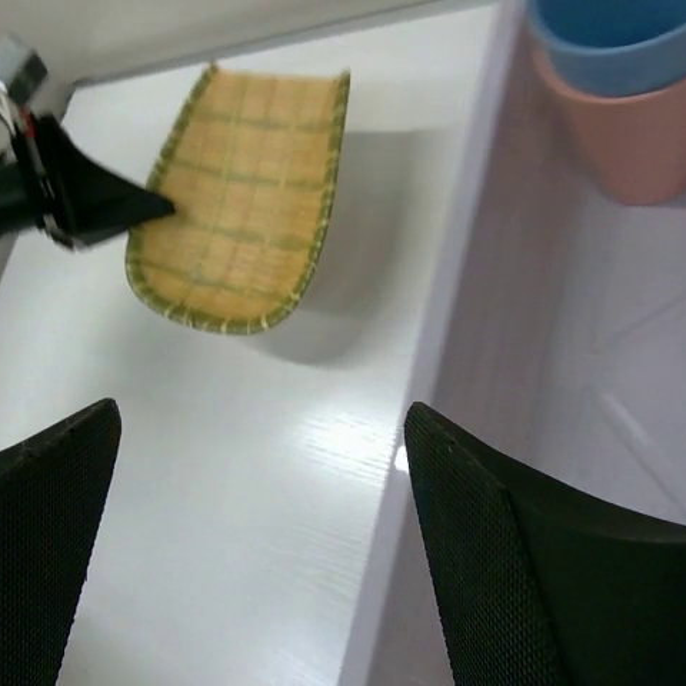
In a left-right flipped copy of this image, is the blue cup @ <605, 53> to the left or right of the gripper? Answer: left
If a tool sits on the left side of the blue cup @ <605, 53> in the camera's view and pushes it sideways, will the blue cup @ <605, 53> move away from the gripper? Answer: yes
